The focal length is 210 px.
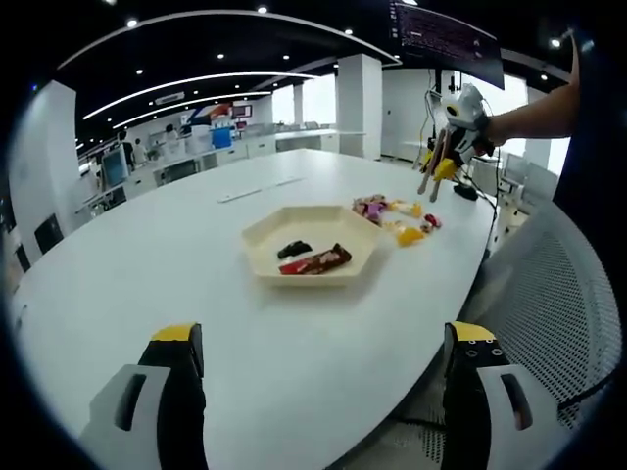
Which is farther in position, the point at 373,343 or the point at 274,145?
the point at 274,145

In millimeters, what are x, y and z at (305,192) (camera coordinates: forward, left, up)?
(565, 45, 126)

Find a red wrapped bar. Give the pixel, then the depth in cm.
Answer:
[315, 261], 27.2 cm

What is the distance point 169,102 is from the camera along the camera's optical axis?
404.8cm

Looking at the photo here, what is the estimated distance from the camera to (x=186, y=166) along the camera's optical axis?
2581 millimetres

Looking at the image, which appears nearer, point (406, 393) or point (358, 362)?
point (406, 393)

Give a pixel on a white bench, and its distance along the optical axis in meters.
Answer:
(147, 264), 0.289 meters

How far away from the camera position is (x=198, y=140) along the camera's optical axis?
1.945 metres

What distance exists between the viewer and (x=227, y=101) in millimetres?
5421

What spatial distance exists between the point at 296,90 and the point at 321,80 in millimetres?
996

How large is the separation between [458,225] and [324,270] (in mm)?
336

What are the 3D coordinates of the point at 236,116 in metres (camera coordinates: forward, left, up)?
(4.294, 2.161, 3.099)

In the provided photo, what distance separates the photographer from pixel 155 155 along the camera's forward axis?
350.1 cm

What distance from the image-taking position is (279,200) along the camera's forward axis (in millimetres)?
520

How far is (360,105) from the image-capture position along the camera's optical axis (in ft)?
11.646

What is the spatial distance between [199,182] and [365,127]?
3901 millimetres

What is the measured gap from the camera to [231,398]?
0.131 metres

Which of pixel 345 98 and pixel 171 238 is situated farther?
pixel 345 98

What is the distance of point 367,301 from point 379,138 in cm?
468.9
